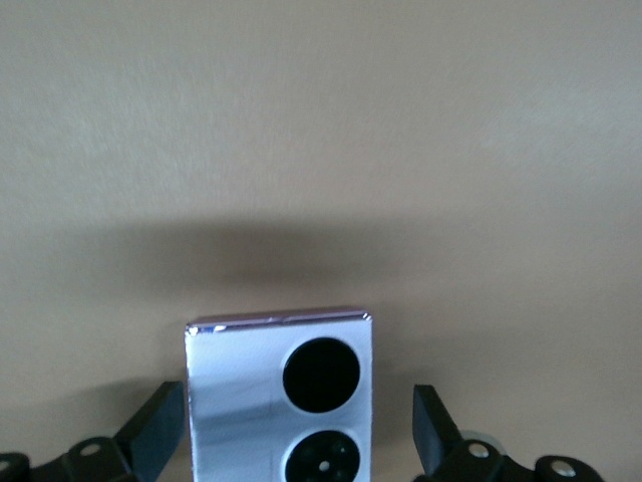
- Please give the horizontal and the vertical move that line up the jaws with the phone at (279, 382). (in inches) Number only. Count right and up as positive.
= [-0.3, +0.4]
